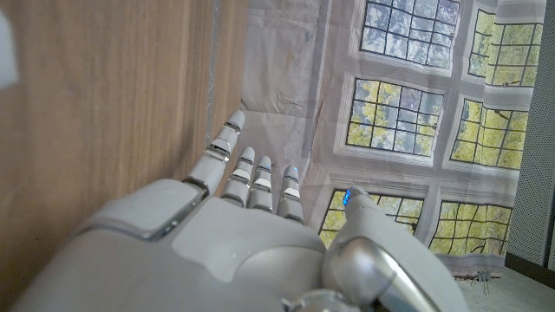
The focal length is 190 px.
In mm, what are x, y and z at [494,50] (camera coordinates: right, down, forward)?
(648, -314, 584)

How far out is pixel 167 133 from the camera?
0.488 feet

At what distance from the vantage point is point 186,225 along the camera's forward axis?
2.50 inches

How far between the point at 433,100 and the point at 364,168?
0.859 ft

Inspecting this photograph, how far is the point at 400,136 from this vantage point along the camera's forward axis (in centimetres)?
53.4

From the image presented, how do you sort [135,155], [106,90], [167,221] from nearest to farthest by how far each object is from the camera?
1. [167,221]
2. [106,90]
3. [135,155]

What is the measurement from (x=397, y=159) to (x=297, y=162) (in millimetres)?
285

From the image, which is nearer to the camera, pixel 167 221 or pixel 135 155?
pixel 167 221

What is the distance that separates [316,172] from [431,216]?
1.236 ft

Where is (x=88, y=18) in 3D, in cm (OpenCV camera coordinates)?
(-7.8, -5.4, 7.8)

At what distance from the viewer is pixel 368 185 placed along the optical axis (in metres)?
0.539

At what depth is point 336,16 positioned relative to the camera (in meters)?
0.493

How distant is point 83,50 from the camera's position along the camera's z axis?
7.7 cm

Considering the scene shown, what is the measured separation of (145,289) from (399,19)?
686 mm

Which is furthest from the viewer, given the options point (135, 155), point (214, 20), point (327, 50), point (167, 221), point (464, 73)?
point (464, 73)

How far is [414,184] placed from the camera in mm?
554

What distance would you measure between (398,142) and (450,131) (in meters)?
0.170

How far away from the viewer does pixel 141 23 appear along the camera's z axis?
4.30 inches

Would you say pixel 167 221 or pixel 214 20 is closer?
pixel 167 221

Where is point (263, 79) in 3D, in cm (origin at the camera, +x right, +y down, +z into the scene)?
(-4.6, -20.0, 49.9)

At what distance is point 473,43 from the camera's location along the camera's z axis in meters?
0.545

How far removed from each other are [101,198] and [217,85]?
0.214 meters

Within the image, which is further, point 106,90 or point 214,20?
point 214,20
